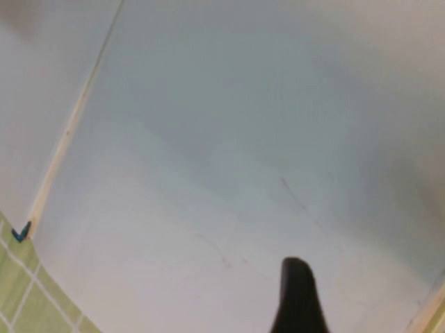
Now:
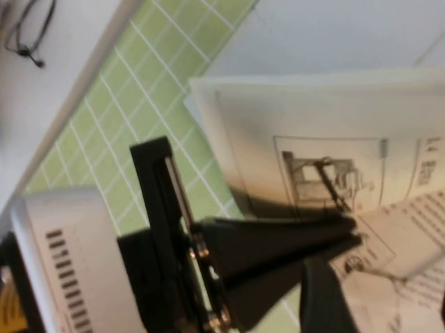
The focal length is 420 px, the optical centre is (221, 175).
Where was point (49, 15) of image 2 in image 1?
out of view
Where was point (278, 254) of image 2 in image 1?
out of view
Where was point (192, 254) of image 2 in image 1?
out of view
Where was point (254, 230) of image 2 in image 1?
out of view
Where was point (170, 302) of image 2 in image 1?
out of view
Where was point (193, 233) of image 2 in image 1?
out of view
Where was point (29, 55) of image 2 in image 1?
out of view
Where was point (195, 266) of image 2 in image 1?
out of view
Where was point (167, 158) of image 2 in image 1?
out of view
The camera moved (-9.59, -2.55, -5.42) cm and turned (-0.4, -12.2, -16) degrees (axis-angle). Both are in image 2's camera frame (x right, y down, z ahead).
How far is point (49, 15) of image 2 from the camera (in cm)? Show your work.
Match in image 1: out of view, so can't triangulate
Depth by eye ~ 73.2 cm
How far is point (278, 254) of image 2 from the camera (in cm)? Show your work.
Match in image 1: out of view, so can't triangulate
Depth by eye ~ 18.7 cm
